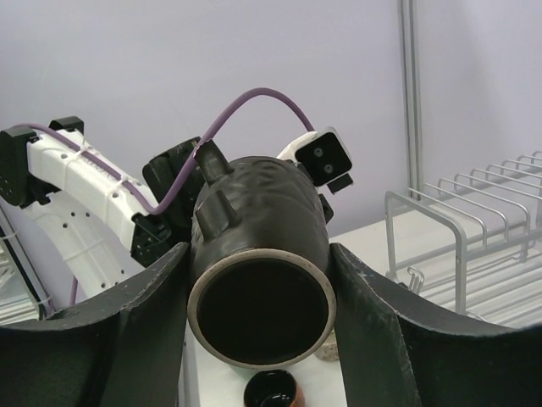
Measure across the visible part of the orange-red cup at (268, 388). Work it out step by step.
Physical span ≈ 7.5 cm
Edges: (245, 388), (300, 388)
Span in the image = 300 − 245 = 55 px
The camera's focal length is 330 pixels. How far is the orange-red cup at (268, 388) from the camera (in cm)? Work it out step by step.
Distance from the camera = focal length × physical span ÷ span in the image = 330 × 7.5 ÷ 55 = 45.0 cm
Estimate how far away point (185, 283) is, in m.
0.13
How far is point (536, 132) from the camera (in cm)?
59.2
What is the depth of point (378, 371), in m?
0.08
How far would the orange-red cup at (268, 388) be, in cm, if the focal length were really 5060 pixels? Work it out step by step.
Distance from the camera = focal length × physical span ÷ span in the image = 5060 × 7.5 ÷ 55 = 690.0 cm
